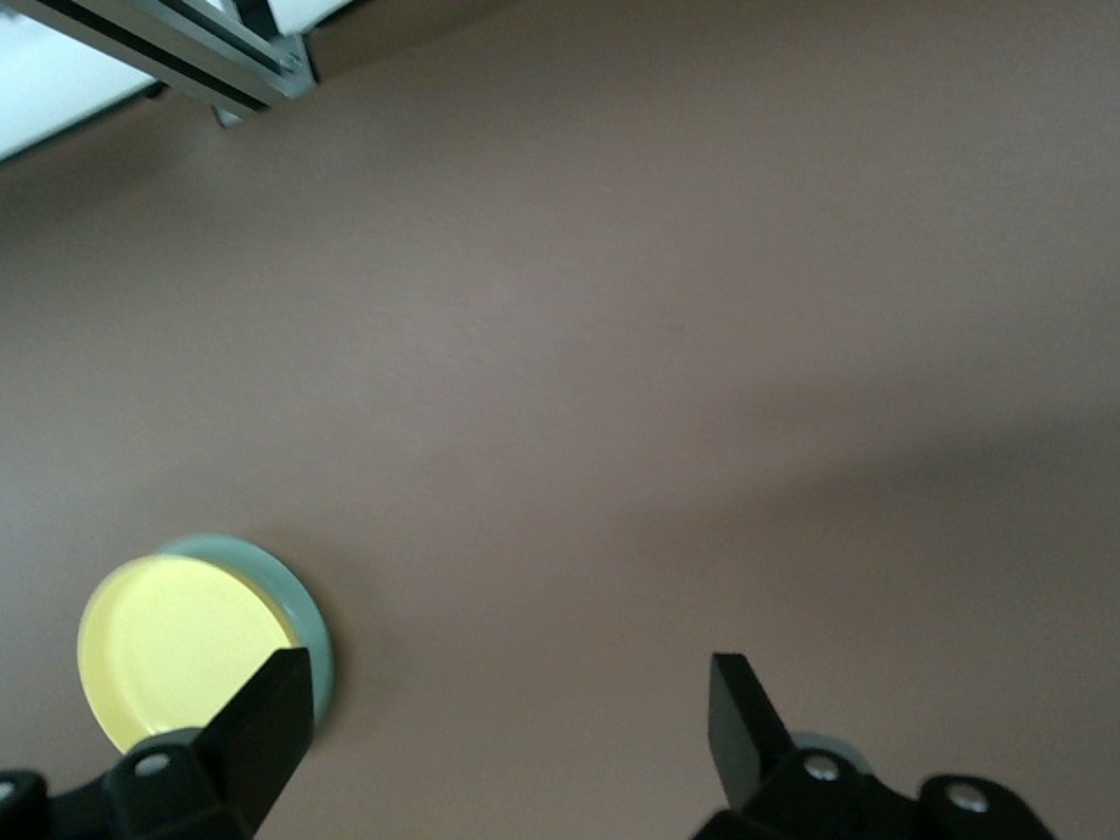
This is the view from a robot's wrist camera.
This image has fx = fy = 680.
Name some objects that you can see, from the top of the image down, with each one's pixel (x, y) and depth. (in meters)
1. teal round lid: [275, 580], 0.502 m
2. yellow round lid: [167, 641], 0.500 m

